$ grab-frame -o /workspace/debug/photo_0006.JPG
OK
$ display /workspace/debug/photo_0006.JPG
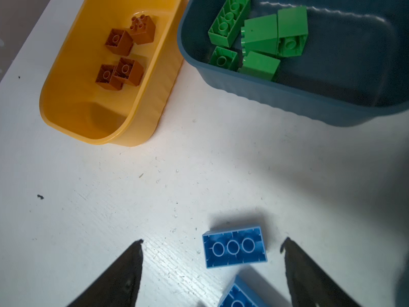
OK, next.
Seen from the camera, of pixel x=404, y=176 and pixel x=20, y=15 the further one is pixel x=20, y=15.
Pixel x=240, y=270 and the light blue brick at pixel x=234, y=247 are 3.2 cm apart.
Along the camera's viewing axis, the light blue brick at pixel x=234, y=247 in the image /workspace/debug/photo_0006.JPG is 18.4 cm out.
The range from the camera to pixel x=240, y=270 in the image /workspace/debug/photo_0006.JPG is 19.5 cm.
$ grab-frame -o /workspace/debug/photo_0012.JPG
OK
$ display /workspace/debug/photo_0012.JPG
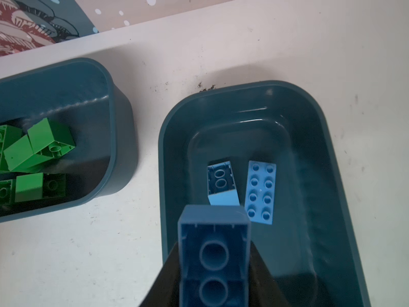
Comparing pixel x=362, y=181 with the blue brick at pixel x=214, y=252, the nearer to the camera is the blue brick at pixel x=214, y=252.
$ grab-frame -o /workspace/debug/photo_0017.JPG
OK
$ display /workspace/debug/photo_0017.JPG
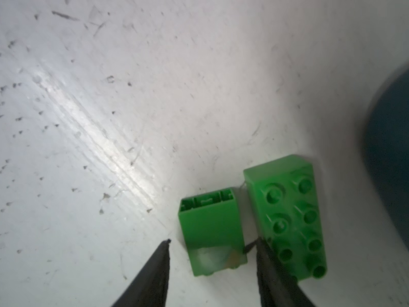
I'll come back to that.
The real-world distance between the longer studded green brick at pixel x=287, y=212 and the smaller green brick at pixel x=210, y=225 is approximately 4.1 cm.
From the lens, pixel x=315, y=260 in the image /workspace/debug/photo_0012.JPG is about 18.7 cm away.
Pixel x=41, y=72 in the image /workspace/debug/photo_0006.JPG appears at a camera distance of 37.2 cm.
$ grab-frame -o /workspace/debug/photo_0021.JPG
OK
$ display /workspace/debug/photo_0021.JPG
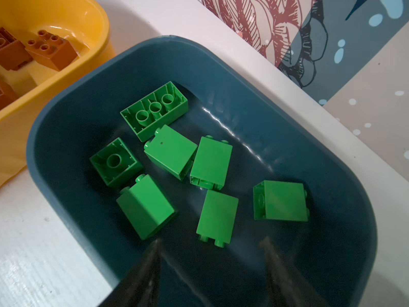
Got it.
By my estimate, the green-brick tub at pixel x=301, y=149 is 15.1 cm from the camera.
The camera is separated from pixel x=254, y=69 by 24.3 cm.
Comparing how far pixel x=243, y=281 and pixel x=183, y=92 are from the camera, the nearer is pixel x=243, y=281.
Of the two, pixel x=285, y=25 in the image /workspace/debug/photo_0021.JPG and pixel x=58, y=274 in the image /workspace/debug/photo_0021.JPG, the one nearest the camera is pixel x=58, y=274 in the image /workspace/debug/photo_0021.JPG.
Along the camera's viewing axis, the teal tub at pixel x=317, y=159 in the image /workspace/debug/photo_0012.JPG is 16.9 cm out.
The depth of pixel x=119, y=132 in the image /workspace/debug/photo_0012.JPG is 20.4 cm.
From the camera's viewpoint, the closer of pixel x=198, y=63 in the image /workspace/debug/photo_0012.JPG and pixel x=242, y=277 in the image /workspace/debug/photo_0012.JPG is pixel x=242, y=277 in the image /workspace/debug/photo_0012.JPG.
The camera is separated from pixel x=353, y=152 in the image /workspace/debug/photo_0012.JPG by 20.3 cm.
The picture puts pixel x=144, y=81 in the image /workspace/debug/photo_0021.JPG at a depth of 18.2 cm.
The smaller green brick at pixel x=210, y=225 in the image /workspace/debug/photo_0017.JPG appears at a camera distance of 9.3 cm.
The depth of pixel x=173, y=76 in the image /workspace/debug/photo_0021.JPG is 19.3 cm.
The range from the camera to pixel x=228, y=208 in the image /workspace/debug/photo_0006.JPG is 21.0 cm.
